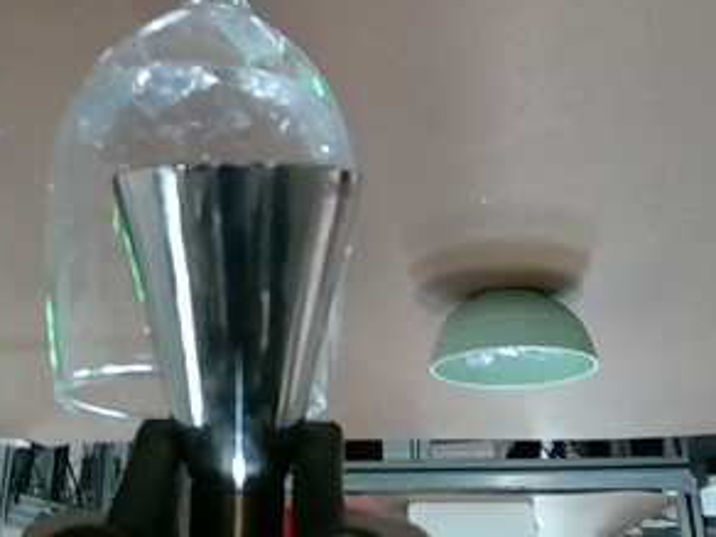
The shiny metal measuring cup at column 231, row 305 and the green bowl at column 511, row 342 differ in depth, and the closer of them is the shiny metal measuring cup.
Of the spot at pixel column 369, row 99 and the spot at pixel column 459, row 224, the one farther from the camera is the spot at pixel column 459, row 224.
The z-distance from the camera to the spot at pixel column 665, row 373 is 106.3cm.
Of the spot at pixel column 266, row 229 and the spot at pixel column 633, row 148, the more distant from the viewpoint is the spot at pixel column 633, row 148.
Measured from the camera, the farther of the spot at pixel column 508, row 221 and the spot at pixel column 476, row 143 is the spot at pixel column 508, row 221.
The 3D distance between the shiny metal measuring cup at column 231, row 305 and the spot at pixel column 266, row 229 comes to 1.3cm.
